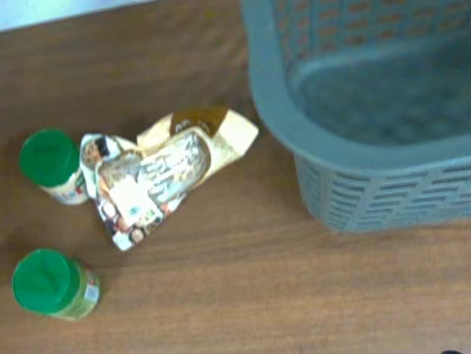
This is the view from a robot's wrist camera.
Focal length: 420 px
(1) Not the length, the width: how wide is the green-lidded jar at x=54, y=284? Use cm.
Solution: 6.2 cm.
